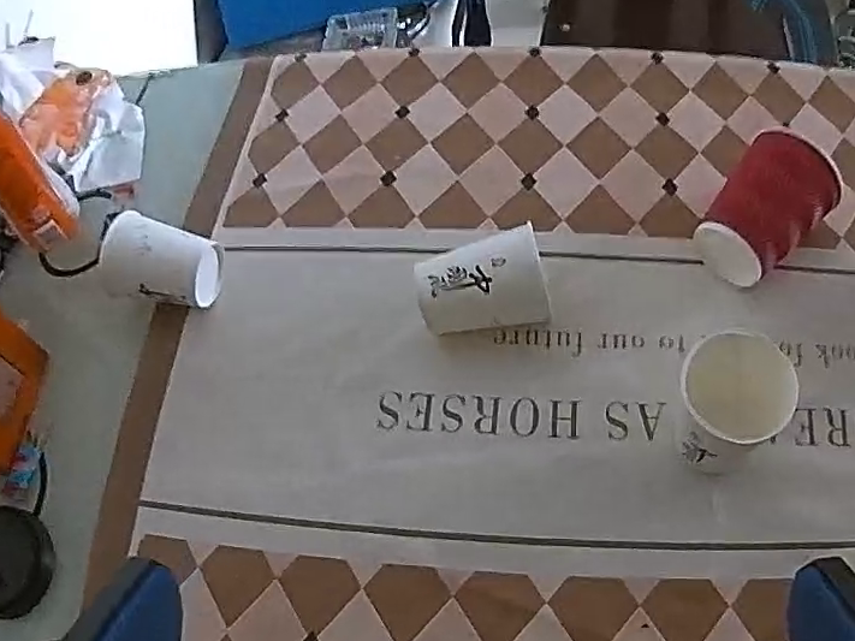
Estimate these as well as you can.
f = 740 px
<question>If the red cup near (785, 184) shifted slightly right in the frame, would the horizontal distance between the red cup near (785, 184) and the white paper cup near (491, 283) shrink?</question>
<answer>No.</answer>
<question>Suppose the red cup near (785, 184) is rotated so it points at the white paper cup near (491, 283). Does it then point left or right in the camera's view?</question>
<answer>Left.</answer>
